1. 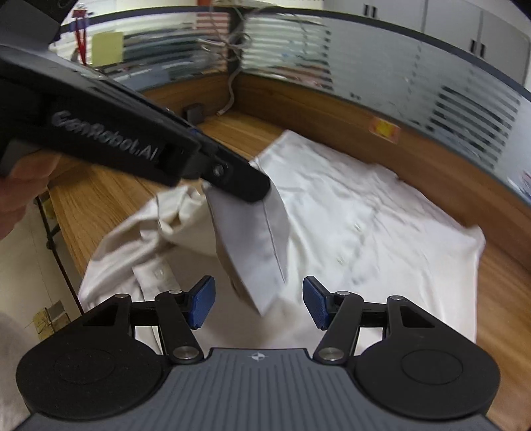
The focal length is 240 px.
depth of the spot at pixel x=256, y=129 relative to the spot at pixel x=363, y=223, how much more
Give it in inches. ~9.8 inches
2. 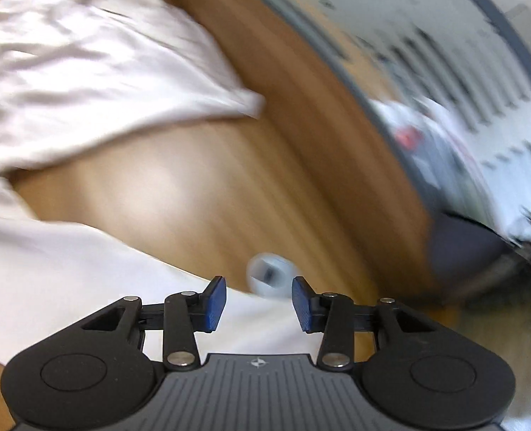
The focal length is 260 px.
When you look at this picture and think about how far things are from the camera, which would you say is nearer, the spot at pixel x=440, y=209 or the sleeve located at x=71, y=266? the sleeve located at x=71, y=266
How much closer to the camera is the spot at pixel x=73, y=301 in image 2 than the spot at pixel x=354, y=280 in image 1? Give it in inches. 5.9 inches
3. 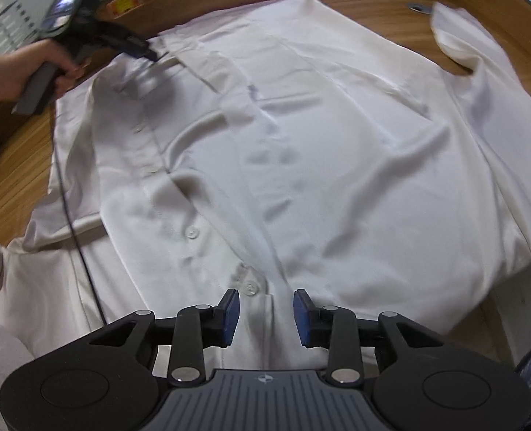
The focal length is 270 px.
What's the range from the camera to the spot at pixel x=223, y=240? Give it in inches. ~8.4 inches
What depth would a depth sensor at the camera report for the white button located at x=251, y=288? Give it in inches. ~7.5 inches
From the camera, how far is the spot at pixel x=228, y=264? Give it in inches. ~8.0 inches
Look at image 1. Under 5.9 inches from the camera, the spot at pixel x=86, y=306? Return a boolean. false
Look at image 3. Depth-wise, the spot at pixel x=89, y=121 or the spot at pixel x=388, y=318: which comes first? the spot at pixel x=388, y=318
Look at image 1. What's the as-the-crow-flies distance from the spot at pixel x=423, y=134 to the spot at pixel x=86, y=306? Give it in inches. ~27.1 inches
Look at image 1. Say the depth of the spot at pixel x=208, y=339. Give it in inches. ~10.0 inches
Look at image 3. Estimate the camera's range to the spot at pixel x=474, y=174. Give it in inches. ~7.7 inches
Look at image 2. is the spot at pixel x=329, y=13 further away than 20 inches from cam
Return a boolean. false
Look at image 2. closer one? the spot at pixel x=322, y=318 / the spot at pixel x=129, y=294 the spot at pixel x=322, y=318
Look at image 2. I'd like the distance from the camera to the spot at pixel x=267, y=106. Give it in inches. ~14.7 inches
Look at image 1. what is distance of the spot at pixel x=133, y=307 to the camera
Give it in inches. ~3.2 inches
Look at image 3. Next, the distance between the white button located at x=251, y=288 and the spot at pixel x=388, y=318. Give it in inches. ~4.8 inches
